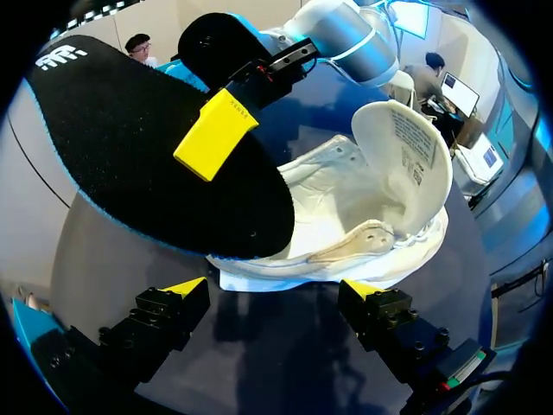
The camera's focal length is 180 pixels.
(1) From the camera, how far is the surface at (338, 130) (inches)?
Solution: The surface at (338, 130) sits about 12.6 in away.
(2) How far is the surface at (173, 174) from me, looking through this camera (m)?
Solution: The depth is 0.064 m.
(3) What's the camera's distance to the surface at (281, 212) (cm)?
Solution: Somewhere near 11.1 cm.
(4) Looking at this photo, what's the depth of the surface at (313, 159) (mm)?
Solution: About 136 mm.
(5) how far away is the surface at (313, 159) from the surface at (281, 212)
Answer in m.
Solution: Looks like 0.055 m.
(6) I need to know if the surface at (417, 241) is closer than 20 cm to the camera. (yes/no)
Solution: yes
